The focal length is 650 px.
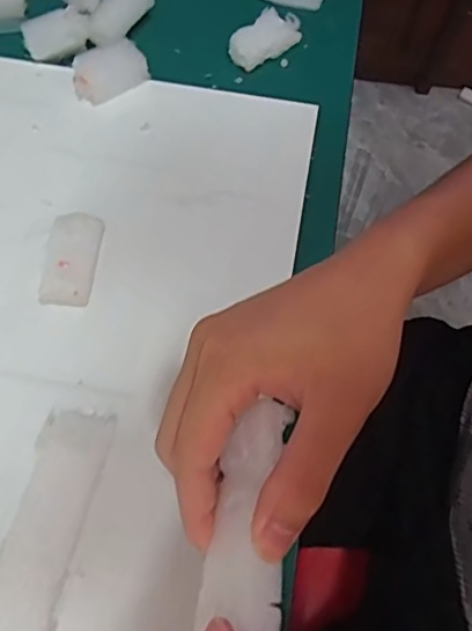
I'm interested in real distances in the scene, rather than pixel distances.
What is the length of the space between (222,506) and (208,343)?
6.3cm

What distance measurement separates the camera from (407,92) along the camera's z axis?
1.26m

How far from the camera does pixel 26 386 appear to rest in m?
0.38

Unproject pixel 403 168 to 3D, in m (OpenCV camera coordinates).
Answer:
(0.327, -0.291, 1.226)

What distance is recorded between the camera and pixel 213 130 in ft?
1.39

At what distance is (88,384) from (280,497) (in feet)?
0.53

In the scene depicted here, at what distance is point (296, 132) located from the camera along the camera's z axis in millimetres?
426

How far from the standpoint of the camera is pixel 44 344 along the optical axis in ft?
1.27

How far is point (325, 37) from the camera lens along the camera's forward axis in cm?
45.2

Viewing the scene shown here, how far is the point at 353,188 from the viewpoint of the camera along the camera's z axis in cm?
122.7

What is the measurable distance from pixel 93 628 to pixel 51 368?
0.13 meters

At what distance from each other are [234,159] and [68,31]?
0.485ft

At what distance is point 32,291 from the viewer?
15.45 inches

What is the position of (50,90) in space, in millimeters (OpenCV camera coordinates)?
(-127, -154, 428)

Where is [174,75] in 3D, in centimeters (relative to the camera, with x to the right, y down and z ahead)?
(-4.4, -17.0, 43.7)

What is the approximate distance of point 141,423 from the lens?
1.203ft
